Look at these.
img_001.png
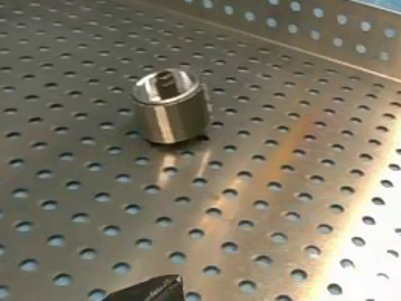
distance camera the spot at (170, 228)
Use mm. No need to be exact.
248
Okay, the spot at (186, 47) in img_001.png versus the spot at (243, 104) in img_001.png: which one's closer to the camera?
spot at (243, 104) in img_001.png
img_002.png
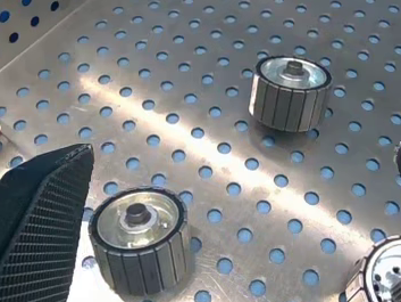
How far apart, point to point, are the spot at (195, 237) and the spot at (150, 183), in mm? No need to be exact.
34
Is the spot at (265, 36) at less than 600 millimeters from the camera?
yes
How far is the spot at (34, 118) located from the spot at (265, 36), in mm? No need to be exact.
142
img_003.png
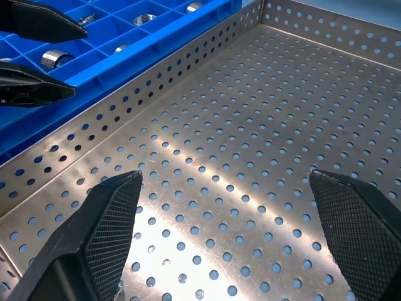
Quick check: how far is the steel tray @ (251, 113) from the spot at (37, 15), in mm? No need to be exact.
214
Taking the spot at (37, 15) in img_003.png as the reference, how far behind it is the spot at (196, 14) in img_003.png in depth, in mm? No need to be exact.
106
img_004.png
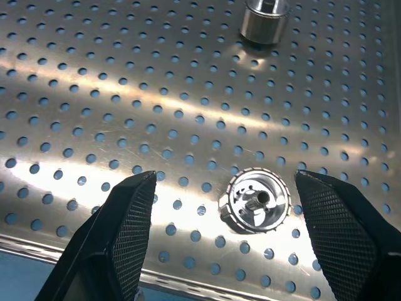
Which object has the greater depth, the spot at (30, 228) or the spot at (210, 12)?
spot at (210, 12)
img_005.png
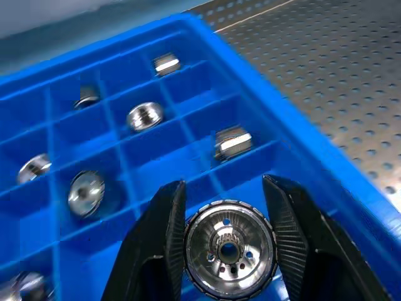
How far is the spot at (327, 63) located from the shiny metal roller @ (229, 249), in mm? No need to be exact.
283
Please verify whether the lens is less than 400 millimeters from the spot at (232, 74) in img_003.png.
yes
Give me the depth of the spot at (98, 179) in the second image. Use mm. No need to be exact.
218
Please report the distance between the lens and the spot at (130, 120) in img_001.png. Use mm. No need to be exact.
310
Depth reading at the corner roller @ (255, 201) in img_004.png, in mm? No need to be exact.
183
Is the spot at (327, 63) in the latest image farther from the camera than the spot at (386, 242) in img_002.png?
yes
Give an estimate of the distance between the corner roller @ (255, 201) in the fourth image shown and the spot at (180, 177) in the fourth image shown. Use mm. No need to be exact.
63
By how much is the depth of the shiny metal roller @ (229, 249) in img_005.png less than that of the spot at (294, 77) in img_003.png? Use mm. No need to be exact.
221
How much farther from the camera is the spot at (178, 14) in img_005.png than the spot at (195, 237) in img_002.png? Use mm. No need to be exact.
59
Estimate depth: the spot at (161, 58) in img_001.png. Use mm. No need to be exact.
364
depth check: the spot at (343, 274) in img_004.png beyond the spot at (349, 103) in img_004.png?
no
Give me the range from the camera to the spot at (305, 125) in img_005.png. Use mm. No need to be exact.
150
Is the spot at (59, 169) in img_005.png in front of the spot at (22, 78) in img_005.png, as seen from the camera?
yes
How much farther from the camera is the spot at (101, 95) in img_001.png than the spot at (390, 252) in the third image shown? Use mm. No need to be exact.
266
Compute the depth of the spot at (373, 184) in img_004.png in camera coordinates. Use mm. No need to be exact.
222
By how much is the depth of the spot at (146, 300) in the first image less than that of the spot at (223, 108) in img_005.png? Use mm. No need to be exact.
119
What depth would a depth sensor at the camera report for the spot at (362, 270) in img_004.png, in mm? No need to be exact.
64
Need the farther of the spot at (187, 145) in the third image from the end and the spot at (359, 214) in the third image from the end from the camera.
spot at (187, 145) in the third image from the end
